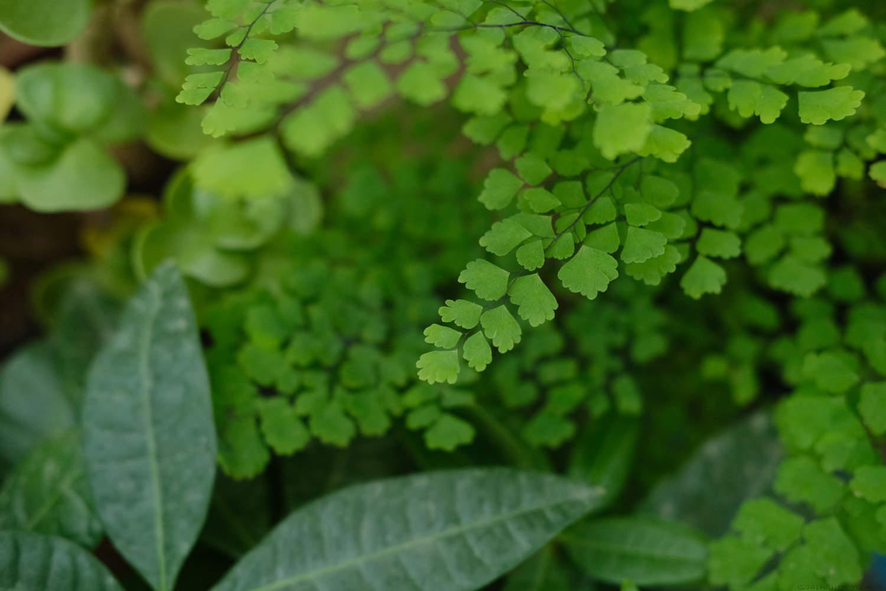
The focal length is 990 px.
Distance, the pale green round leaf at x=74, y=180 to the green leaflet at x=637, y=551 (inches)? Round it. Tell me briefly.
Answer: It's about 11 in.
Distance of the green leaflet at x=637, y=551 from the lens (inches)? Round it. Tell me briefly.
Answer: Estimated at 15 in.
Who's farther from the camera here, the pale green round leaf at x=74, y=180 or pixel x=586, y=60? Tell me briefly.
Answer: Probably the pale green round leaf at x=74, y=180.
Would pixel x=709, y=488 be farther from the viewpoint than pixel x=158, y=474?
Answer: Yes
How far does pixel x=586, y=60 sit from pixel x=709, y=488 (inches)? Round it. Tell me briefly.
Answer: Best guess: 8 in.
From where this photo was taken, how far away is pixel x=308, y=486 (inches)? Round it. Tell me briefly.
Answer: Around 16 in.
Distance from pixel x=158, y=474 to pixel x=308, y=486 (inches)? Round it. Tell me briefly.
Answer: approx 3 in
